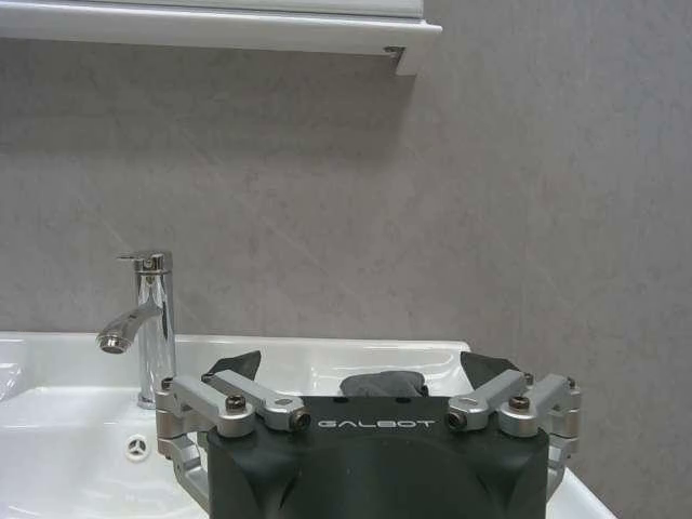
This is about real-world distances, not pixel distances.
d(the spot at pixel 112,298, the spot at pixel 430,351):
43.9 cm.
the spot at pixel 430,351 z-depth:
57.1 cm.
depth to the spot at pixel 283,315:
58.7 cm.
